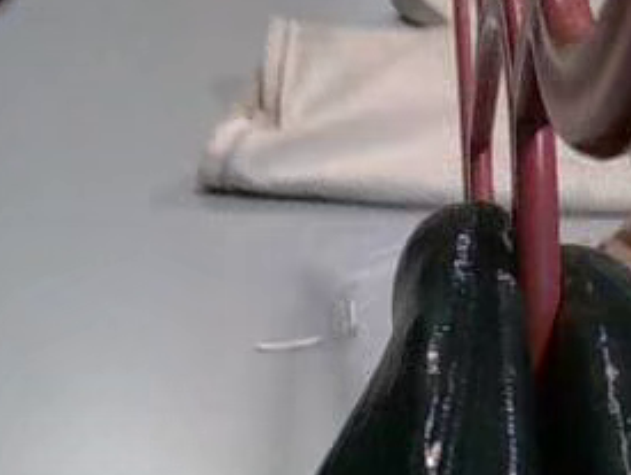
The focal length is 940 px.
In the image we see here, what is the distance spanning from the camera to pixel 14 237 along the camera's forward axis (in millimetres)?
398

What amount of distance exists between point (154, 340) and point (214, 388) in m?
0.036

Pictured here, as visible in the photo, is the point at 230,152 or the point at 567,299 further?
the point at 230,152

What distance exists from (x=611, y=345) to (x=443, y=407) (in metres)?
0.015

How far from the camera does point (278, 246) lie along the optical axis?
39.5 centimetres

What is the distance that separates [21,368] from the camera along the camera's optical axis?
322mm

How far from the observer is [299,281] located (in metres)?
0.371

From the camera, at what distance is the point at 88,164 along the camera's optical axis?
0.460 metres

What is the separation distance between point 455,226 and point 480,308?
0.013m

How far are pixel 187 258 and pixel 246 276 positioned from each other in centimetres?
2.8

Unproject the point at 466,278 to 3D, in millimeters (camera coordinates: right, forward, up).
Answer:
(13, 78, -4)

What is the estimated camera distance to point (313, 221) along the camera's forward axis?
41.7cm

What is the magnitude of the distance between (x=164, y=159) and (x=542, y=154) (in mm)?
391

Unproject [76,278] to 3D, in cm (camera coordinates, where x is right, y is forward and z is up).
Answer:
(-8.9, 37.1, -1.5)

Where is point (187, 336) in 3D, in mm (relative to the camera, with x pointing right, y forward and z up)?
(-44, 338, -34)

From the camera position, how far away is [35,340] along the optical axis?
0.335 metres

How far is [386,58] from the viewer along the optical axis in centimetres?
53.8

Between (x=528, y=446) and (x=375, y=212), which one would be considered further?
(x=375, y=212)

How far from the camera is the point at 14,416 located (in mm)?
302

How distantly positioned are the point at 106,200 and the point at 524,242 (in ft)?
1.189

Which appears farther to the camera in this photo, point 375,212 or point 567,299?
point 375,212
